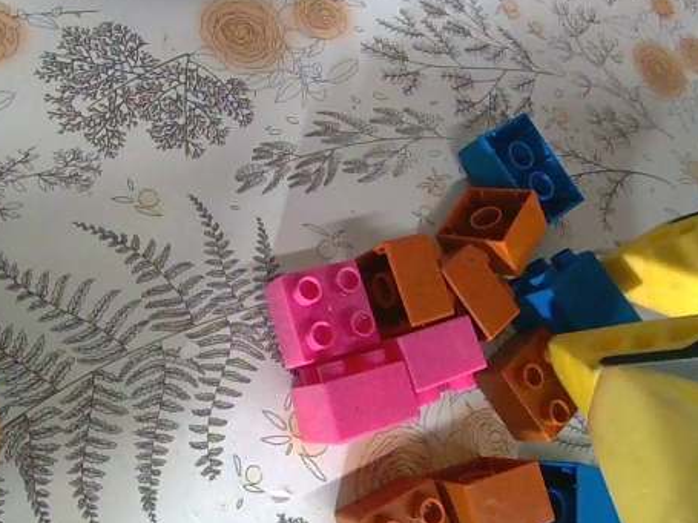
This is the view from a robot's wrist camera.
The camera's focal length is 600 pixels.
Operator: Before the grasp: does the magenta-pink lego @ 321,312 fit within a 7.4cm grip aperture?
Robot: yes
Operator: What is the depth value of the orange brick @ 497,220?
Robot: ~24.0cm
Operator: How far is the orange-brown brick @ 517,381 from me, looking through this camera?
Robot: ~22.7cm
